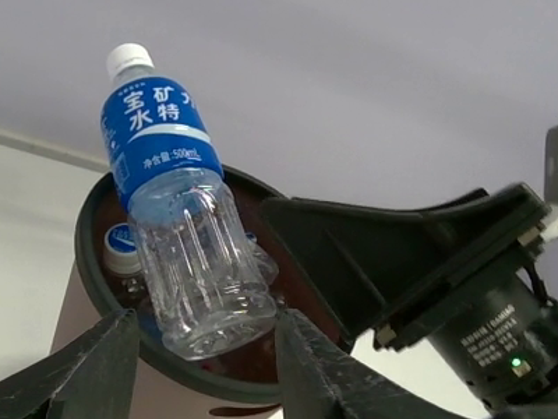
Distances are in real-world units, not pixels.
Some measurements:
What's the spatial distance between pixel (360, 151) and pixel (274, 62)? 7.9 in
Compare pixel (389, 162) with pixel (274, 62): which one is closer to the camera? pixel (274, 62)
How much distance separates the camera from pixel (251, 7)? 25.7 in
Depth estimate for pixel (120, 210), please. 13.9 in
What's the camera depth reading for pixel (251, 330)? 11.5 in
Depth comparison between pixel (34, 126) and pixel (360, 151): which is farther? pixel (360, 151)
